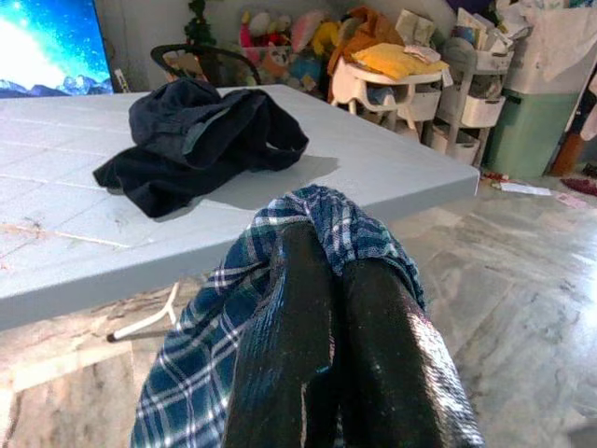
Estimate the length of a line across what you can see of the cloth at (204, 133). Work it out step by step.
Physical size ≈ 28.9 cm
Edge pixels: (95, 176), (278, 105)
Apparent size = √((278 - 95)² + (176 - 105)²) = 196 px
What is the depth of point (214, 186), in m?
0.54
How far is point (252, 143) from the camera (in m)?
0.56
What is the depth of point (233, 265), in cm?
12.3
